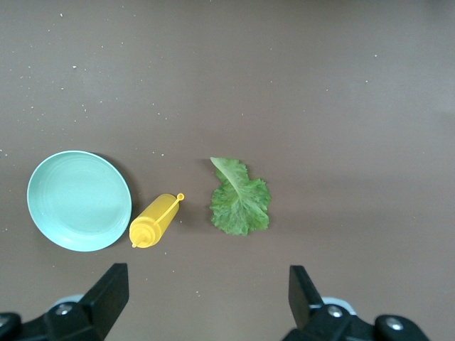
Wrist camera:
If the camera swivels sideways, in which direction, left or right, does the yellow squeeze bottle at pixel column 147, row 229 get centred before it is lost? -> left
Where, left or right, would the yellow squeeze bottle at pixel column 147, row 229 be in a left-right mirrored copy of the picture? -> right
